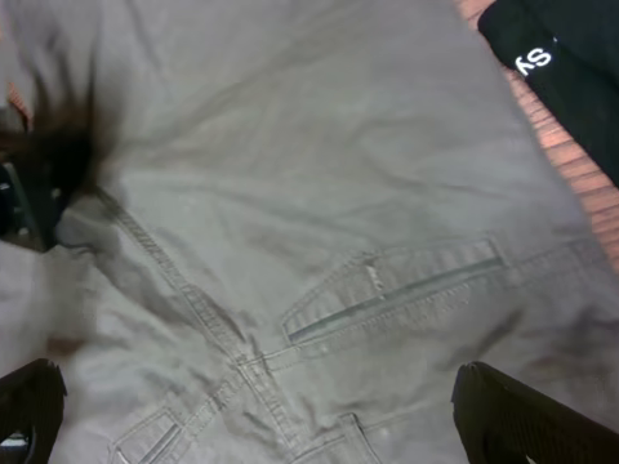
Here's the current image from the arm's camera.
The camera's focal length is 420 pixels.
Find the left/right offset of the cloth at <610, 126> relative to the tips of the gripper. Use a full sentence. Seen from the wrist camera, the cloth at <610, 126> is offset from the fingertips by 161 millimetres right.
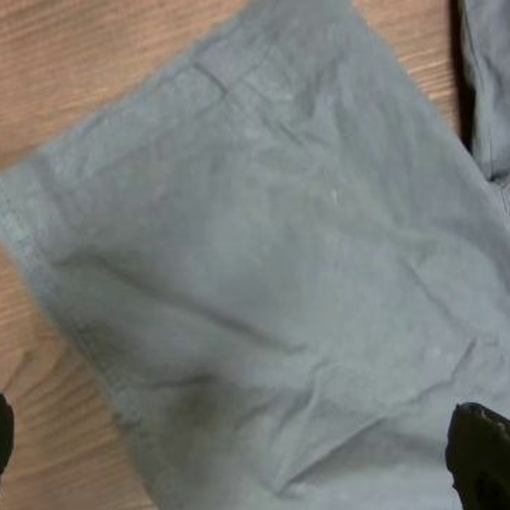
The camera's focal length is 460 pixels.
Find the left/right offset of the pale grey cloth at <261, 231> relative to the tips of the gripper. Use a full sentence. Seen from the wrist camera, the pale grey cloth at <261, 231> is offset from the fingertips by 20 millimetres right.
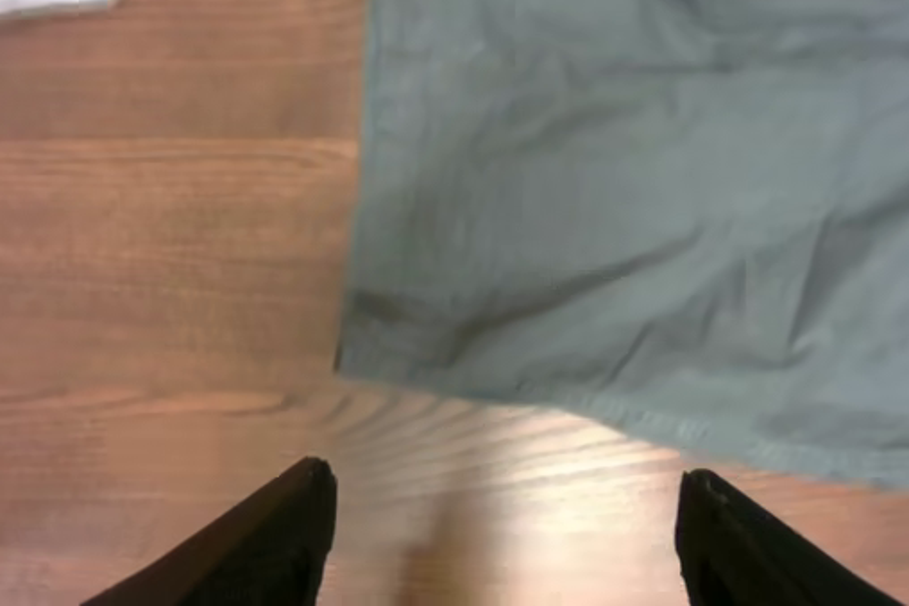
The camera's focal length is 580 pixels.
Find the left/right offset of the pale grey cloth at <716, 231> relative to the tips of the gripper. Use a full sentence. Seen from the wrist camera, the pale grey cloth at <716, 231> is offset from the fingertips by 124 millimetres right.
